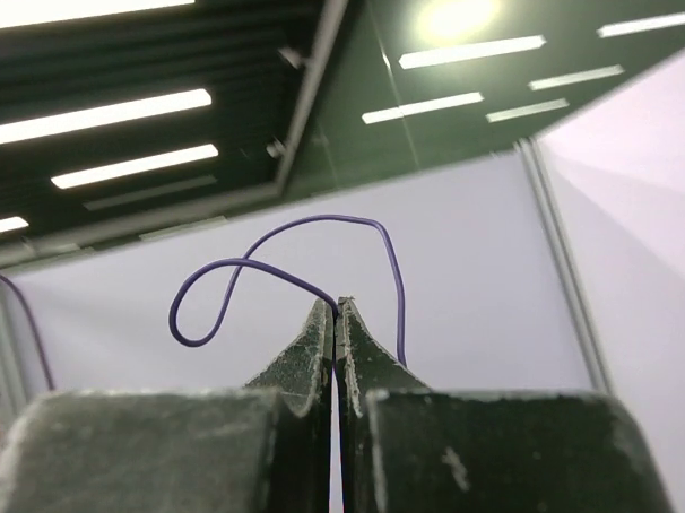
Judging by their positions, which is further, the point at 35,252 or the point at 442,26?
the point at 35,252

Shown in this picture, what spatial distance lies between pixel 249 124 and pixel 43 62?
1.352 m

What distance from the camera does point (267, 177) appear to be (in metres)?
4.120

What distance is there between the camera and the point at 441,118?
5.321 ft

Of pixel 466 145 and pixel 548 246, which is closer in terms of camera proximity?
pixel 548 246

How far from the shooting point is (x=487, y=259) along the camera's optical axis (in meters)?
0.896

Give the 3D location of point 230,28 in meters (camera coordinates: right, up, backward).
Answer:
(-0.497, 1.006, -1.935)

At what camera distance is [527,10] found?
1.146m

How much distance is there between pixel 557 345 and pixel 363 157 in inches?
62.72

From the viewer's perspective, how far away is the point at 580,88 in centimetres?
107.7

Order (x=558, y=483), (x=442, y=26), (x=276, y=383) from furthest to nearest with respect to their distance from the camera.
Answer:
(x=442, y=26) → (x=276, y=383) → (x=558, y=483)

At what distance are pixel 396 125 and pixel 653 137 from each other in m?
1.273

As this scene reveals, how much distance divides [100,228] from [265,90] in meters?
2.103

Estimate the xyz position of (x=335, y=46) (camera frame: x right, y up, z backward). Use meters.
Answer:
(-0.037, 1.063, -2.228)

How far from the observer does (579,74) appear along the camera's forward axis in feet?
3.481

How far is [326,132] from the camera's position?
9.066 feet

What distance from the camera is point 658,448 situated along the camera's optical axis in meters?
0.824
